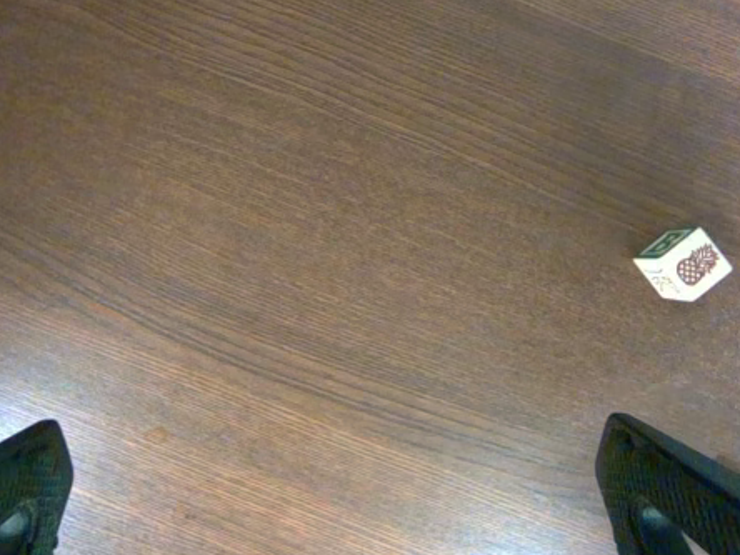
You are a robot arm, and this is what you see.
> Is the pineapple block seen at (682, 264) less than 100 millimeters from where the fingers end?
No.
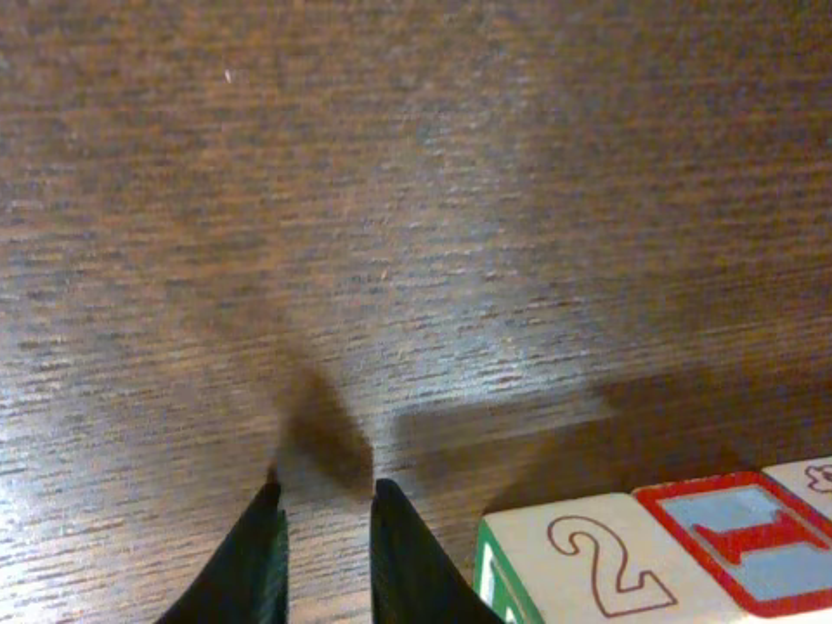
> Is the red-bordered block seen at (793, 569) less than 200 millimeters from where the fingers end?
Yes.
